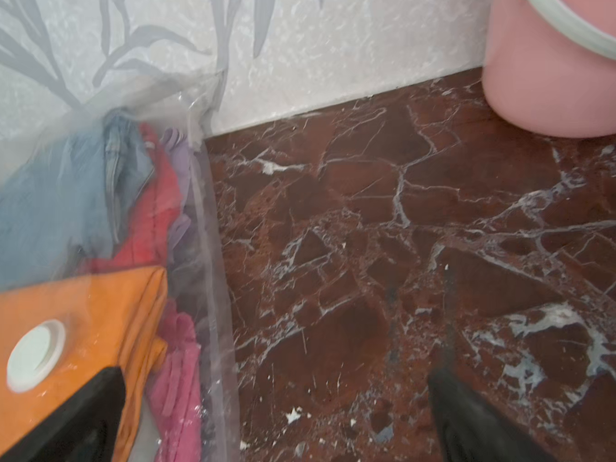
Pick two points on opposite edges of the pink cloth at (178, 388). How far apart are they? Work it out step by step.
Actual size ≈ 4.4 cm
Endpoints: (151, 389), (199, 388)
Size in the image = √((199 − 151)² + (389 − 388)²) = 48 px
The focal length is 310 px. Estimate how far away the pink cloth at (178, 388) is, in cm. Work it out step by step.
Distance = focal length × actual size / size in the image = 310 × 4.4 / 48 = 28.4 cm
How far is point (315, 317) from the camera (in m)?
0.32
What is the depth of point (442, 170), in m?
0.37
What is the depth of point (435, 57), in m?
0.47
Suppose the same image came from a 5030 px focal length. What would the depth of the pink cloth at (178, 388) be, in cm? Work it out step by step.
Distance = focal length × actual size / size in the image = 5030 × 4.4 / 48 = 461.1 cm
